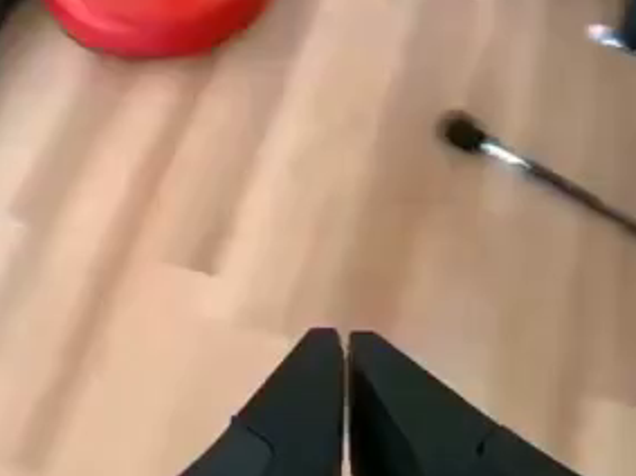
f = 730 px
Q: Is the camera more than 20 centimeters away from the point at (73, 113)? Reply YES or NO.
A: YES
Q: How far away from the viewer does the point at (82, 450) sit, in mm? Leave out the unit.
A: 306
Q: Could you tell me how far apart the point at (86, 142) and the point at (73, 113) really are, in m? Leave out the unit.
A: 0.024
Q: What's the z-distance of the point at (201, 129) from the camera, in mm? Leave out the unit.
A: 406
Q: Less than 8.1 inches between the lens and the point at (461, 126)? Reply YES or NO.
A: NO
